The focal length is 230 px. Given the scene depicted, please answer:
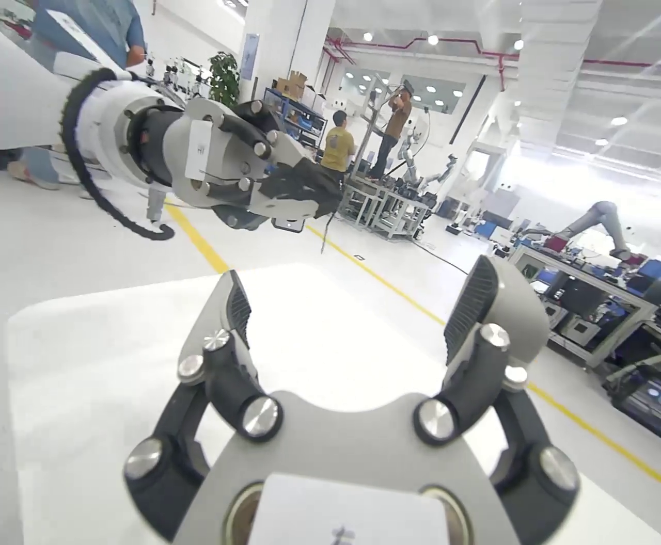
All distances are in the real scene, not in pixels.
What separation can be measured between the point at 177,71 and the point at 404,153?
5.337 metres

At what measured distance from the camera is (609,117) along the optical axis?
4578 mm

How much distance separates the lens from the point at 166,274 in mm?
1452

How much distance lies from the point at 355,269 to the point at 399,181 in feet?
7.604

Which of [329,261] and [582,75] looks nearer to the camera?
[329,261]

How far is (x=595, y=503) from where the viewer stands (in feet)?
1.319

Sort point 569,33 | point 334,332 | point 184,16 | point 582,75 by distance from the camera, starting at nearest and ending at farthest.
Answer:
point 334,332
point 569,33
point 582,75
point 184,16

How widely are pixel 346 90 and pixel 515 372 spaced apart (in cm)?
800.2

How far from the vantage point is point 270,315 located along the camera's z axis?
0.507 metres

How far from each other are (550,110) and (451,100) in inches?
85.75

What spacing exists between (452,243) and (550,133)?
3234 mm

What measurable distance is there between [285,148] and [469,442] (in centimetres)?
55.7

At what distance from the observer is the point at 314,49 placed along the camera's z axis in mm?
4410

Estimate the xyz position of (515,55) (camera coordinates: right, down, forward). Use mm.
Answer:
(3106, -3748, 4325)

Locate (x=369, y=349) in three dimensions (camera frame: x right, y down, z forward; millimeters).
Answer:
(45, 220, 535)

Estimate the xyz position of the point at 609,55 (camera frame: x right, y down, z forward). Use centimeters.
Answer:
(419.9, -322.2, 367.9)

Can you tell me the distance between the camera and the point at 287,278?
0.671m

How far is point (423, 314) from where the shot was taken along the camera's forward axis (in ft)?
7.572

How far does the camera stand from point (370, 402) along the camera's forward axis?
41.1cm

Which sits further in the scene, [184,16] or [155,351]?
[184,16]

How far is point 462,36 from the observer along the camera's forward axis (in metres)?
4.681

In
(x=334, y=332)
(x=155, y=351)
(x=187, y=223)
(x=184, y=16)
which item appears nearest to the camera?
(x=155, y=351)

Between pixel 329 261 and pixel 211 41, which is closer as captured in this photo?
pixel 329 261
